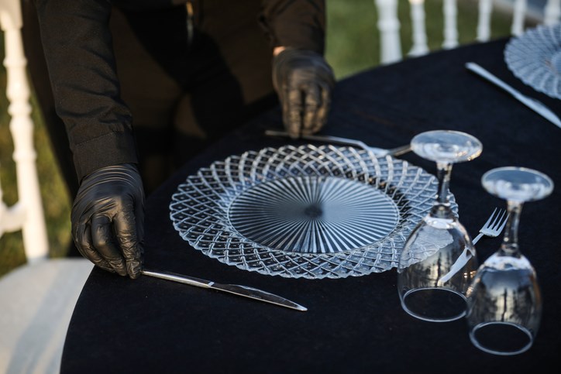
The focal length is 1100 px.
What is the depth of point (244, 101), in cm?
192.6
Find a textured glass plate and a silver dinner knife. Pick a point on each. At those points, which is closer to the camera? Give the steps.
Textured glass plate: at (304, 210), depth ≈ 132.5 cm
Silver dinner knife: at (227, 288), depth ≈ 117.3 cm
Comparison: 117.3 < 132.5
Closer: silver dinner knife
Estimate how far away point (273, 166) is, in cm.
143.9
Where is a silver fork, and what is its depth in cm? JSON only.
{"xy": [345, 142], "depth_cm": 149.7}
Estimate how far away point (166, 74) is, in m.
1.81
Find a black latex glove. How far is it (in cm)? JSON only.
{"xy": [111, 219], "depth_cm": 121.5}
